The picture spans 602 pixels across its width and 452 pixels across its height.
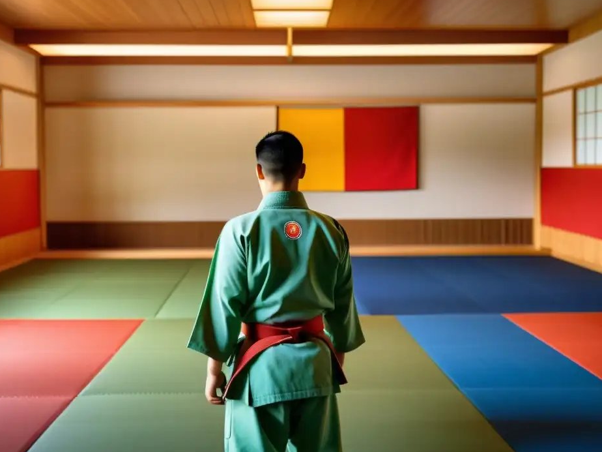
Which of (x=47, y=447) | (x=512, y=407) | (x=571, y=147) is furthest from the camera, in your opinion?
(x=571, y=147)

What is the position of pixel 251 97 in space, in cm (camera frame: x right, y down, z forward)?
(-63, -163, 775)

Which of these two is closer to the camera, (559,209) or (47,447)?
(47,447)

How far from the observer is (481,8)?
603 cm

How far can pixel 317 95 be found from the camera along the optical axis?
7.78 meters

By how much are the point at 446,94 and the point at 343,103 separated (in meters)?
1.35

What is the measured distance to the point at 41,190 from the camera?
7618 millimetres

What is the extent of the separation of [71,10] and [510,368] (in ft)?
16.9

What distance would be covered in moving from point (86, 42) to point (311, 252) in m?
6.30

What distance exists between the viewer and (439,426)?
2.58m

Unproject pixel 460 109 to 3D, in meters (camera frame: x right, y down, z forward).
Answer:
(2.06, -1.50, 7.91)

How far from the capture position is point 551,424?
262 centimetres

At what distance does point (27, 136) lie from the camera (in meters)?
7.16

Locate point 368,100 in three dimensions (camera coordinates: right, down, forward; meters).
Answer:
(0.86, -1.60, 7.79)

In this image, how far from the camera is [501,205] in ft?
26.3

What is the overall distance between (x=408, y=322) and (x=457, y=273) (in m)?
2.07

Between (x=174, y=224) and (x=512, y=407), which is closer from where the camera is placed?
(x=512, y=407)

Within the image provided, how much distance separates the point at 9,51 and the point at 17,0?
1202 mm

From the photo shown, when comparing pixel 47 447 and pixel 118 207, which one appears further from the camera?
pixel 118 207

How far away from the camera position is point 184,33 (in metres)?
6.98

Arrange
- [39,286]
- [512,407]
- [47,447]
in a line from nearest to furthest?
[47,447]
[512,407]
[39,286]

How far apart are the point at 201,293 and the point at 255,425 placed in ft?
12.4

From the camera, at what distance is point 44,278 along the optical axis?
5877 mm
